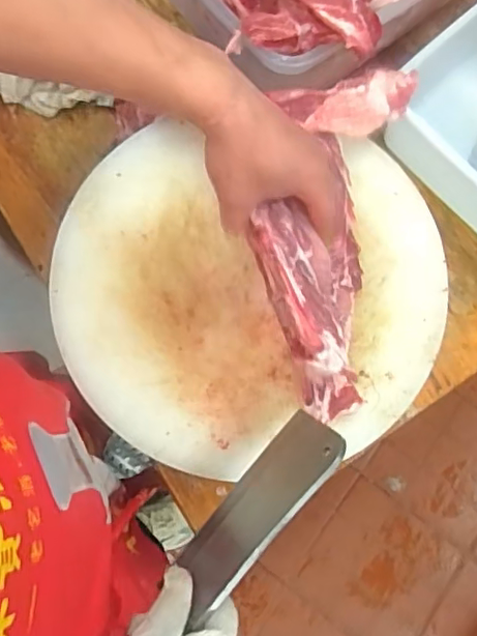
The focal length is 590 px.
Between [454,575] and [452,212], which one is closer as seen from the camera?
[452,212]

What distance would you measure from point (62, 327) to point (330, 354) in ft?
1.00

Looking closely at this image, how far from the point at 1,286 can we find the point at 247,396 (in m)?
0.47

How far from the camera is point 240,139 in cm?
40.1

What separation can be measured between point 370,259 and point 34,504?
0.42 metres

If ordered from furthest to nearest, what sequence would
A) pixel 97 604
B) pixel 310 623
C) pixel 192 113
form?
pixel 310 623 > pixel 97 604 > pixel 192 113

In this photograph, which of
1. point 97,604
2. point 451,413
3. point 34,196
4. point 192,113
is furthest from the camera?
point 451,413

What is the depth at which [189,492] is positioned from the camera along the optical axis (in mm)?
646

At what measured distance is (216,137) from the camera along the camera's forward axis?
40.3 centimetres

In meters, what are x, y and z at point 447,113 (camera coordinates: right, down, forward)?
(0.286, -0.281, 0.786)

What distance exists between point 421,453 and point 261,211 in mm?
1125

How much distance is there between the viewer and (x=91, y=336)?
0.60 m

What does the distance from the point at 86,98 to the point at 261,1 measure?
24.3 cm

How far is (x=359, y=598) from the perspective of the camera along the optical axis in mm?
1335

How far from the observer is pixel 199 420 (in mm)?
586

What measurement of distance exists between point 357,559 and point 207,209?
1.02 meters

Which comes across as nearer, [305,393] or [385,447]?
[305,393]

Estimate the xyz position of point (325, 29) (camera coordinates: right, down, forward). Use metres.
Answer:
(0.092, -0.305, 0.605)

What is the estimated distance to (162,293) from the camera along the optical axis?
0.62 meters

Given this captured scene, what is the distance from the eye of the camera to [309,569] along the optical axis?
4.369 feet

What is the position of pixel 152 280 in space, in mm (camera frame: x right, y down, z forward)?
(-90, -41, 623)

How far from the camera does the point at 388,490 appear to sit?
137.7 centimetres

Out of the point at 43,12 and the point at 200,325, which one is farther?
the point at 200,325
